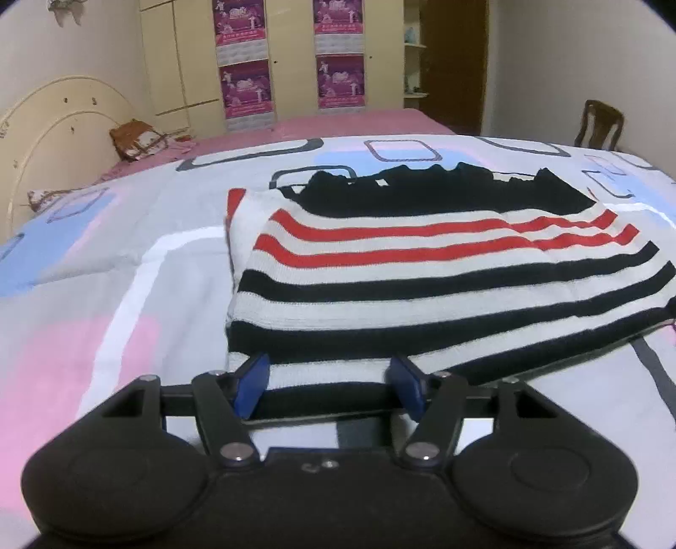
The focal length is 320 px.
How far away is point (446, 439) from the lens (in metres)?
0.063

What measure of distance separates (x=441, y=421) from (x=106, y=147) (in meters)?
1.924

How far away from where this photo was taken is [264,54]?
190.2cm

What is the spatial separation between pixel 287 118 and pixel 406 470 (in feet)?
8.749

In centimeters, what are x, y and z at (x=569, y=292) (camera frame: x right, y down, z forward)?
(18.0, 0.4, 18.9)

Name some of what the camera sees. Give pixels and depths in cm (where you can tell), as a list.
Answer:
- striped sweater [423, 274]: 20.5 cm
- brown cushion [135, 141]: 144.2 cm
- cream headboard [50, 126]
- bedspread [127, 274]: 24.2 cm
- wardrobe carrying posters [243, 91]: 206.7 cm

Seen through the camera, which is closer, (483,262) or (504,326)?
(504,326)

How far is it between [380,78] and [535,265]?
8.661ft

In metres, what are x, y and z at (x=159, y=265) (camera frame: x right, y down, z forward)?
(-0.152, -0.019, 0.249)

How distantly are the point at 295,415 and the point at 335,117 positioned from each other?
1969mm

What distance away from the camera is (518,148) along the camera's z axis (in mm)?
518

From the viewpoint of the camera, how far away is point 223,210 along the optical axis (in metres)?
0.326

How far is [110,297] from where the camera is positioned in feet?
0.721

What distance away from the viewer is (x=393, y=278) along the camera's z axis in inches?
8.02

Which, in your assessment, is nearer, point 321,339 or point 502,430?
point 502,430

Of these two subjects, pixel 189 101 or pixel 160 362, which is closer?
pixel 160 362

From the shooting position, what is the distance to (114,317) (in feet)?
0.664

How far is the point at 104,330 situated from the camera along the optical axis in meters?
0.193
